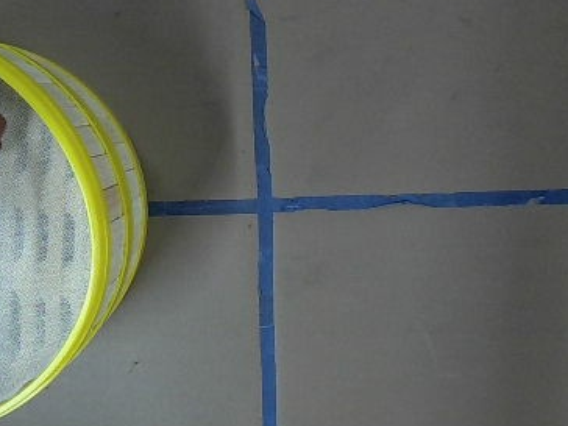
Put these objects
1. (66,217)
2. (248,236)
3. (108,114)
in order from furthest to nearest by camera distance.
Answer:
1. (248,236)
2. (108,114)
3. (66,217)

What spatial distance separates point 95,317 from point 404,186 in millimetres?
221

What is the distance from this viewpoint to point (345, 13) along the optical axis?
469 millimetres

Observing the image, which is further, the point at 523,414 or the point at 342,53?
the point at 523,414

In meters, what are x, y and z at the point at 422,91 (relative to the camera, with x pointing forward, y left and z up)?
(0.476, -0.088, 0.078)

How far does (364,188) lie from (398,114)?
5.2 cm

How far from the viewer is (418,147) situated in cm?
48.2

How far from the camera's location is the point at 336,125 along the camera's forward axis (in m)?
0.479

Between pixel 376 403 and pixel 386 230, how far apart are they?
0.123 m

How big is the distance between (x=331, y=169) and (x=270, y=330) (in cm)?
11.8

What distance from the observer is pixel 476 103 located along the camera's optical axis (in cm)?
47.8

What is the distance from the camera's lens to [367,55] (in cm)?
47.3

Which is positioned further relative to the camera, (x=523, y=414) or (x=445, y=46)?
(x=523, y=414)

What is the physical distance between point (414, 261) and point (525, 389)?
120mm

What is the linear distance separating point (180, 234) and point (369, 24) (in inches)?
7.20

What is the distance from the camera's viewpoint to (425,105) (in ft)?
1.567

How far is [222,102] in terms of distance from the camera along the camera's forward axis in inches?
18.72

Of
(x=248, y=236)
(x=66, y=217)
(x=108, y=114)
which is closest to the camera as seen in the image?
(x=66, y=217)

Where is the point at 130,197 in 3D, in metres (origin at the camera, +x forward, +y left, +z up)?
(0.428, 0.091, 0.009)

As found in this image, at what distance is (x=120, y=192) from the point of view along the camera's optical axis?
0.406 meters

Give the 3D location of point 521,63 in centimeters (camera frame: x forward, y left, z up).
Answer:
(47.5, -15.0, 9.4)

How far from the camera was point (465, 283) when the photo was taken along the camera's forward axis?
495 millimetres

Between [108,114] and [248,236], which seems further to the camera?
[248,236]
